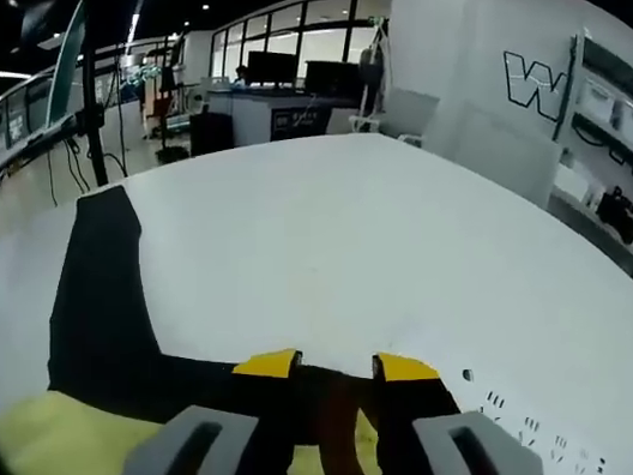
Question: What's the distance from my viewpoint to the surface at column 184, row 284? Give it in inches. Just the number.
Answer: 7.1

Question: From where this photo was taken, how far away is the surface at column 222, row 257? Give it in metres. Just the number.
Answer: 0.212

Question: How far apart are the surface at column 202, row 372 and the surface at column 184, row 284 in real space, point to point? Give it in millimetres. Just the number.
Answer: 80

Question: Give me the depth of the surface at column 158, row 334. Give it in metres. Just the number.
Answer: 0.140

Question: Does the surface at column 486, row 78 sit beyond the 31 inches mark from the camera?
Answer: Yes.

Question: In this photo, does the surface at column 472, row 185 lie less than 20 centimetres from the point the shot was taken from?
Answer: No.

